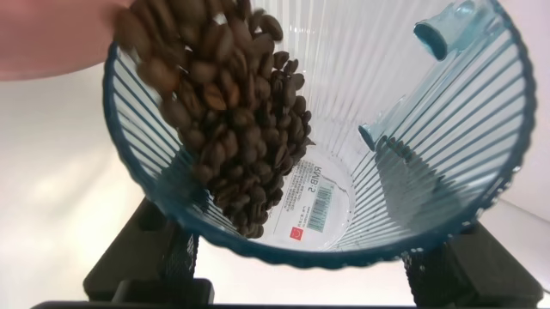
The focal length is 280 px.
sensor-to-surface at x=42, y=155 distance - 16.6cm
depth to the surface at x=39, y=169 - 16.8cm
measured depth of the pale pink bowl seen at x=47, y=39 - 7.8cm
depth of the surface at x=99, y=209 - 24.3cm
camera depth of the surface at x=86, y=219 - 23.4cm
